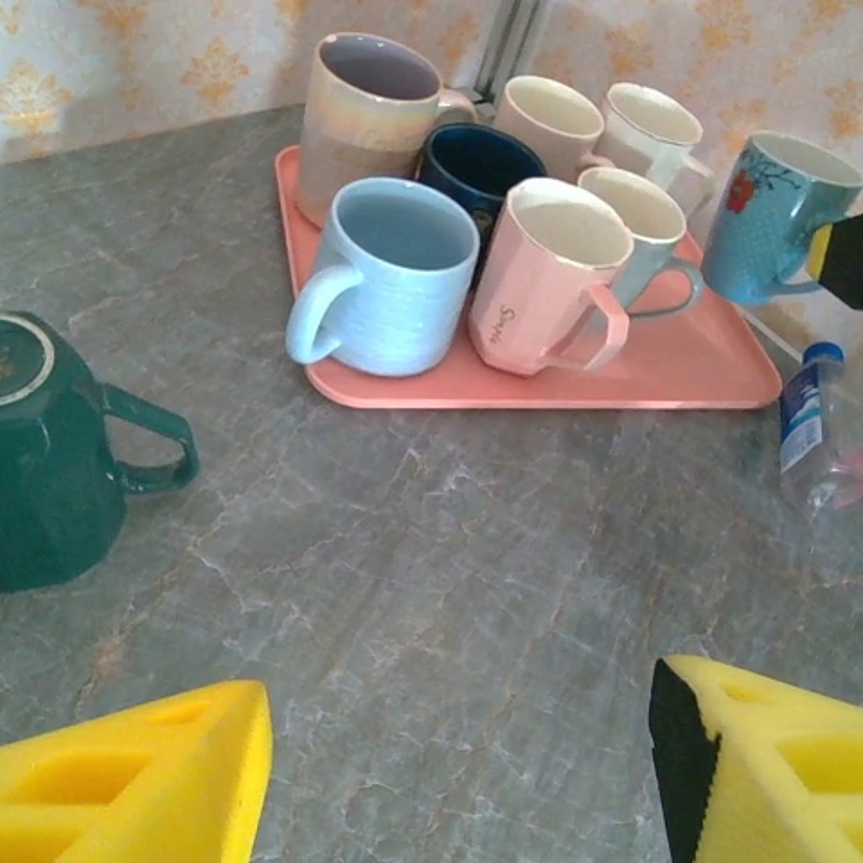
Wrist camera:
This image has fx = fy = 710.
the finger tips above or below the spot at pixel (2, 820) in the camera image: above
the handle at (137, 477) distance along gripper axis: 23.1 centimeters
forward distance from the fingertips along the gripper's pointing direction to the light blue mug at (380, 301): 33.1 centimeters
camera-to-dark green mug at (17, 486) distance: 26.6 centimeters
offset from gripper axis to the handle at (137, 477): left: 15.8 centimeters, down: 9.8 centimeters
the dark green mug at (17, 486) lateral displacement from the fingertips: left: 16.8 centimeters
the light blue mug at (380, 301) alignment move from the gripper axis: left: 4.6 centimeters, down: 3.7 centimeters
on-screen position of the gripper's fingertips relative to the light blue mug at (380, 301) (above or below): below
